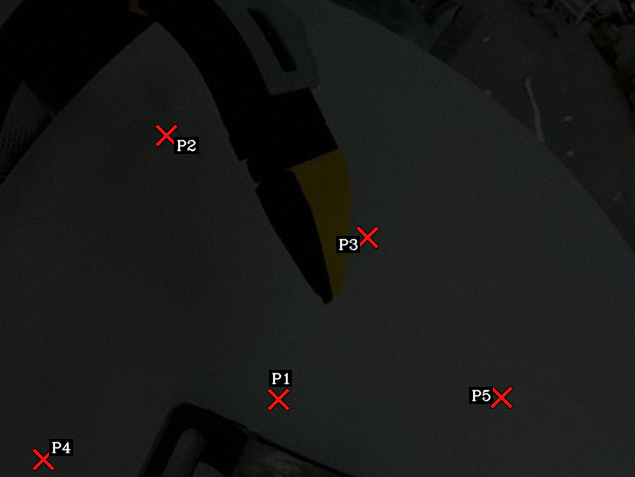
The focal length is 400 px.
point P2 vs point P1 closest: point P1
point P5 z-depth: 23.4 cm
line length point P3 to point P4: 21.6 cm
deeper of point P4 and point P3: point P3
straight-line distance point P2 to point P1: 16.5 cm
